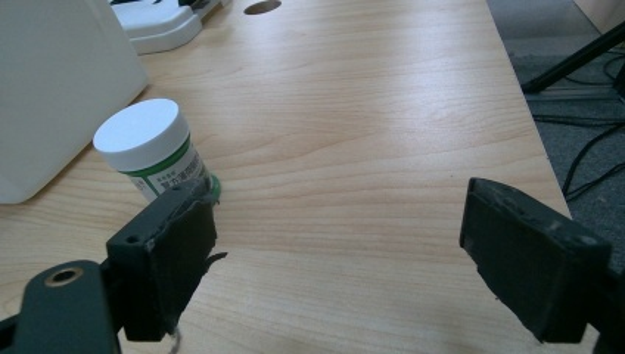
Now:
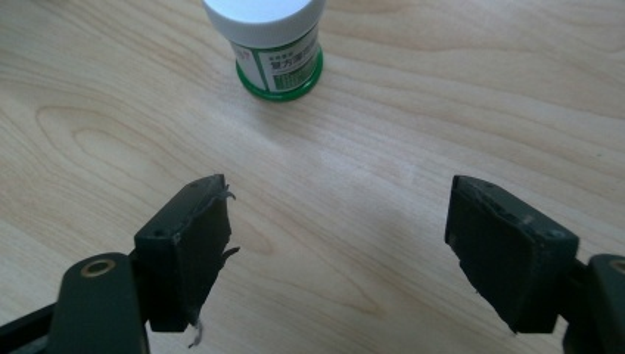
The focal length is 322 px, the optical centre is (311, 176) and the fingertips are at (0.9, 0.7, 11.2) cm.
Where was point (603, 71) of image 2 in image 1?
[427, 128]
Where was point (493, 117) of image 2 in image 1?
[359, 179]
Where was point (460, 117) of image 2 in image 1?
[333, 187]
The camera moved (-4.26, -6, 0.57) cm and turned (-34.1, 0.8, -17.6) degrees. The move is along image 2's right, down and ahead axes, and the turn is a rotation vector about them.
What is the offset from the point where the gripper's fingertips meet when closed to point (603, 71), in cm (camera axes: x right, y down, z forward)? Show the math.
Same point in image 1: (427, 128)
Lens distortion: small
Corrected for the turn = (427, 128) rotated by (34.1, -0.8, 17.6) degrees = (501, -58)
Disparity in y = -58 - 71 = -129 px
Pixels from centre = -58 - 176 = -234 px
Depth = (focal length · move down - pixels from centre · move ahead) / disparity = (322 · (-6) - (-234) · 0.57) / (-129) = (-1932 - (-133.38)) / (-129) = -1798.62 / (-129) = 13.9 cm
Right of the camera = (x - centre x) · depth / focal length = (603 - 311) · 13.9 / 322 = 12.6 cm
Down from the camera = (y - centre y) · depth / focal length = (71 - 176) · 13.9 / 322 = -4.5 cm
From the fingertips = (right, down, depth) - fingertips = (12.6, -4.5, 13.9) - (0.9, 0.7, 11.2) = (11.7, -5.2, 2.7) cm
Between the fingers? no
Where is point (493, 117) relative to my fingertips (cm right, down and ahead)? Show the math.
Same point in image 1: (359, 179)
Lens distortion: small
Corrected for the turn = (359, 179) rotated by (34.1, -0.8, 17.6) degrees = (392, -15)
Disparity in y = -15 - 117 = -132 px
Pixels from centre = -15 - 176 = -191 px
Depth = (focal length · move down - pixels from centre · move ahead) / disparity = (322 · (-6) - (-191) · 0.57) / (-132) = (-1932 - (-108.87)) / (-132) = -1823.13 / (-132) = 13.8 cm
Right of the camera = (x - centre x) · depth / focal length = (493 - 311) · 13.8 / 322 = 7.8 cm
Down from the camera = (y - centre y) · depth / focal length = (117 - 176) · 13.8 / 322 = -2.5 cm
From the fingertips = (right, down, depth) - fingertips = (7.8, -2.5, 13.8) - (0.9, 0.7, 11.2) = (6.9, -3.2, 2.6) cm
Between the fingers? no
